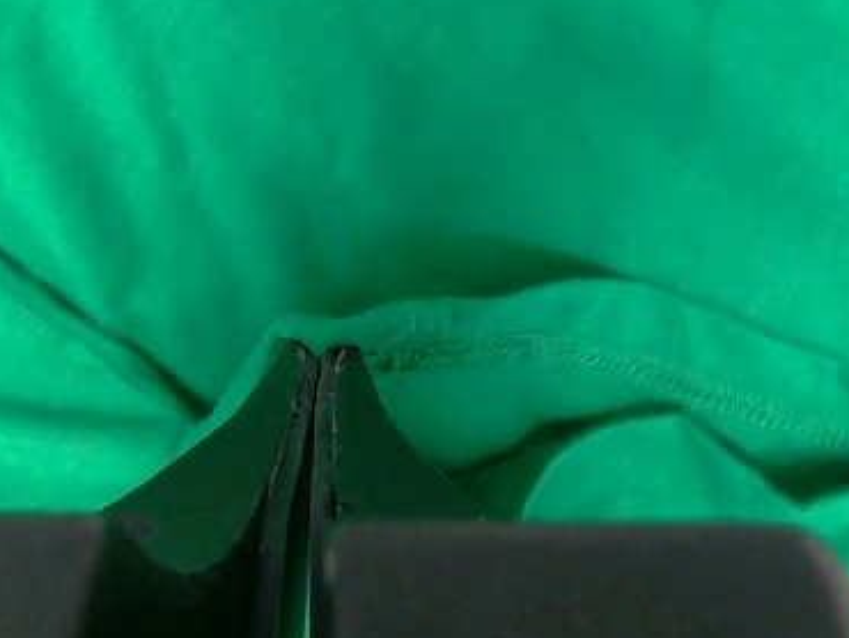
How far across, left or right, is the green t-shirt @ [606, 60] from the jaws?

5.1 cm right

